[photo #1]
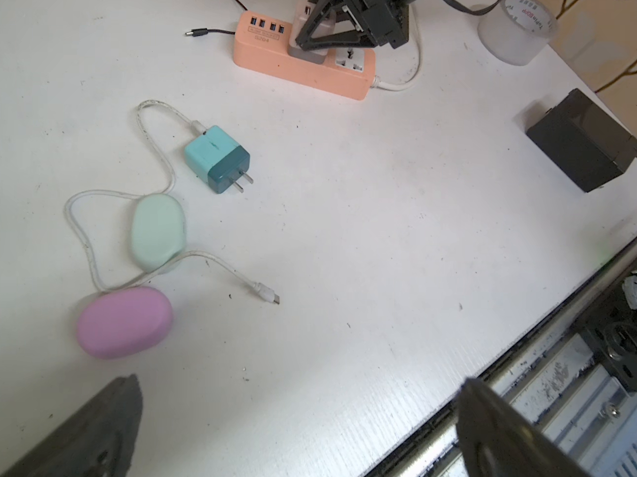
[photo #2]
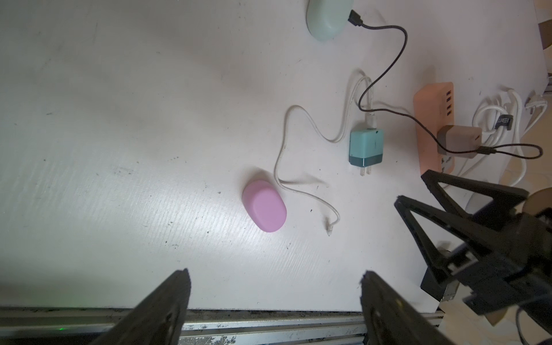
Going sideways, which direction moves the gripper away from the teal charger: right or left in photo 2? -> Left
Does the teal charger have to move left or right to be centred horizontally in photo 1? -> Right
